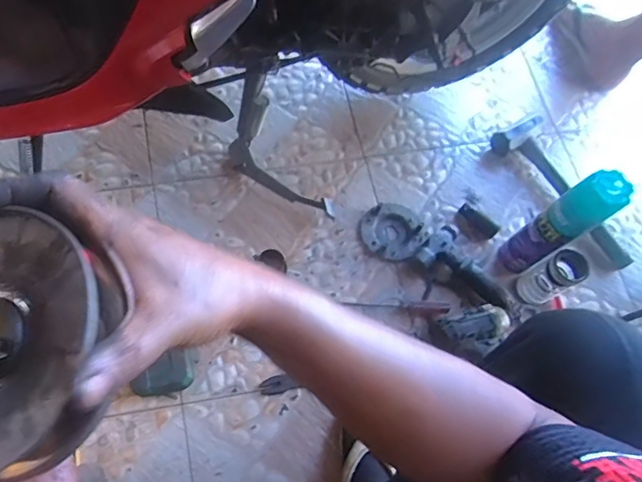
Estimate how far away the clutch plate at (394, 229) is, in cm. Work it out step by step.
Edge pixels: (358, 232), (430, 232)
Real size ≈ 12.9 cm
Size in pixels = 430 − 358 = 72 px
Focal length ≈ 500 px
Depth = focal length × real size / size in pixels = 500 × 12.9 / 72 = 89.6 cm
